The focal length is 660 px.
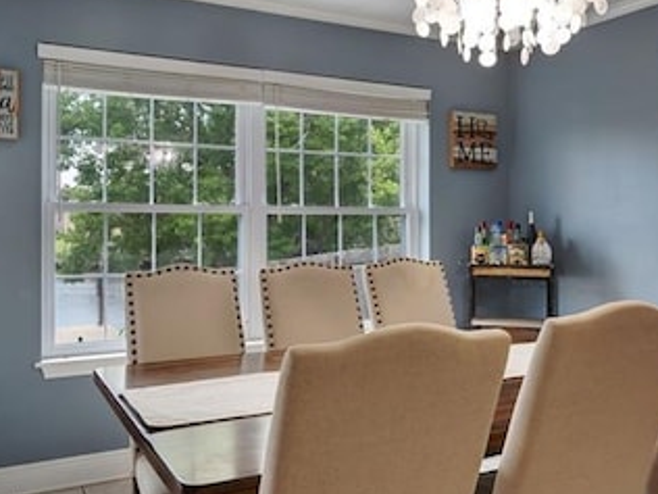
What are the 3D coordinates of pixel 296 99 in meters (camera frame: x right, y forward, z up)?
(-0.18, 3.57, 0.79)

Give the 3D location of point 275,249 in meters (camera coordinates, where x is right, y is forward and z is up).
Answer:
(-0.29, 3.61, -0.01)

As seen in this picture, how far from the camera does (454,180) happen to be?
409 centimetres

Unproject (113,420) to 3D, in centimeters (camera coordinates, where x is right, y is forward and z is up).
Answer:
(-104, 314, -83)

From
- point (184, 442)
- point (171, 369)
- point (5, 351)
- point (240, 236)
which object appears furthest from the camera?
point (240, 236)

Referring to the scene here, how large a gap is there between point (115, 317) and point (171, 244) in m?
0.45

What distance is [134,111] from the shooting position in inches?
129

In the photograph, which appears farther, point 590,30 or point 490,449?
point 590,30

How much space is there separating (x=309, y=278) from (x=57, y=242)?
1.26 metres

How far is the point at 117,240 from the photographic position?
3226mm

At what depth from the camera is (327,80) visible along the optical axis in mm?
3666

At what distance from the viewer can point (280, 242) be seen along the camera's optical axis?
3.62 m

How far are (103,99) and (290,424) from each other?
2.60 m

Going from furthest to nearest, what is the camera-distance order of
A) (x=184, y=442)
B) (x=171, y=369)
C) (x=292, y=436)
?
(x=171, y=369)
(x=184, y=442)
(x=292, y=436)

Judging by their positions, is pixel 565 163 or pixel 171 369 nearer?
pixel 171 369

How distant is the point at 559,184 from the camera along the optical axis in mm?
3961

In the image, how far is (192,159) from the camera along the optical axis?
340 cm

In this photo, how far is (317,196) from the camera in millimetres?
3757

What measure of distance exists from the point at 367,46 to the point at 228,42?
853mm

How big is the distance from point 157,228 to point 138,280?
90 cm

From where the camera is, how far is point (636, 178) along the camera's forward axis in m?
3.53

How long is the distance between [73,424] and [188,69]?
180 centimetres
